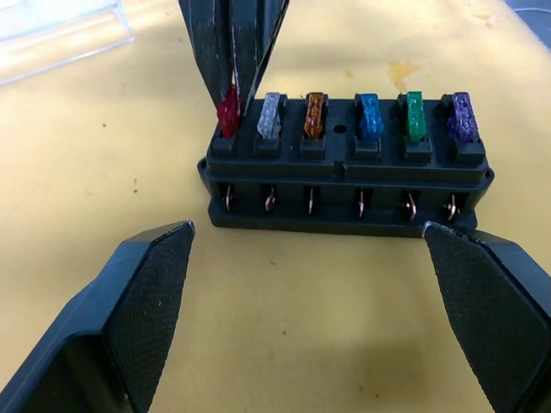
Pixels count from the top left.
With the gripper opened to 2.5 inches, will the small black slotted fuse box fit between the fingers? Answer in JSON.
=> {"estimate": true}
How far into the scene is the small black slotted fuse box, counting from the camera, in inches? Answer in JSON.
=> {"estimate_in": 4.2}
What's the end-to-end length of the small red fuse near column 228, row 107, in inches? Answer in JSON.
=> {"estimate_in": 0.6}
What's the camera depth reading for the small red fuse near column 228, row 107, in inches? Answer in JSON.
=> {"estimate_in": 4.3}
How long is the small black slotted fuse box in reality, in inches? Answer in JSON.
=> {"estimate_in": 4.1}
